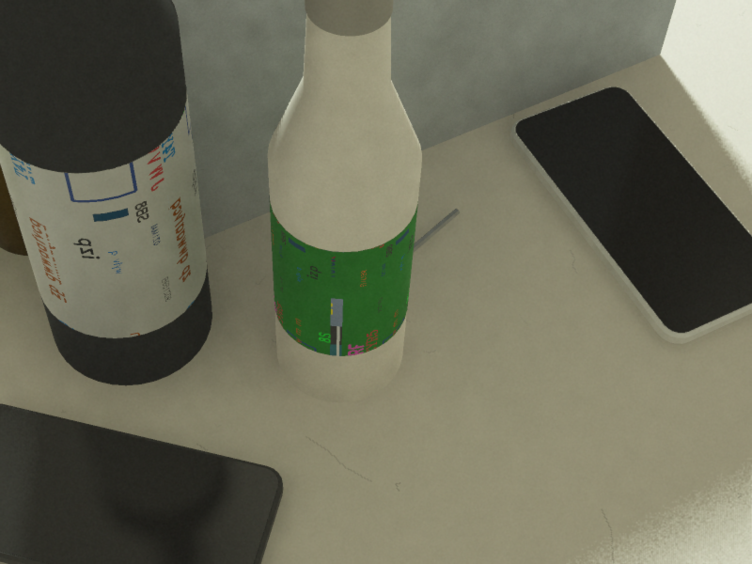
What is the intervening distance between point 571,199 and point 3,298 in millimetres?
288

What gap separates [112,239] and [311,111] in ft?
0.34

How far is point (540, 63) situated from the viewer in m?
0.68

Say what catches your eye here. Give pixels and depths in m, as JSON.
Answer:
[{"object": "phone", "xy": [643, 211], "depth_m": 0.652}]

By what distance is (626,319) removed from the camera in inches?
24.52

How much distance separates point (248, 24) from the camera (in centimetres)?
54.6

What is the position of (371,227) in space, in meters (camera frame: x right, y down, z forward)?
(-0.002, -0.021, 0.486)

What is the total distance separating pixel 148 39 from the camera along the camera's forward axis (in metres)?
0.45

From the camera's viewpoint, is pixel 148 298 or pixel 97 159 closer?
pixel 97 159

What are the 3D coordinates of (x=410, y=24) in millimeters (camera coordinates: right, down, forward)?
(16, -121, 600)

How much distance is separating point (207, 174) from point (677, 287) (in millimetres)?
235

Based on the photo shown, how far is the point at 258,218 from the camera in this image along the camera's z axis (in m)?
0.65

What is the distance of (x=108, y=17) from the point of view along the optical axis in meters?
0.43

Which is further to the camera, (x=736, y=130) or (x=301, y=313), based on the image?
(x=736, y=130)

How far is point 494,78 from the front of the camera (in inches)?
26.27

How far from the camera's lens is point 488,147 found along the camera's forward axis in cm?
68.5

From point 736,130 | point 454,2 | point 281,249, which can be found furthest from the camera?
point 736,130

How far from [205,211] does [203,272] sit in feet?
0.20
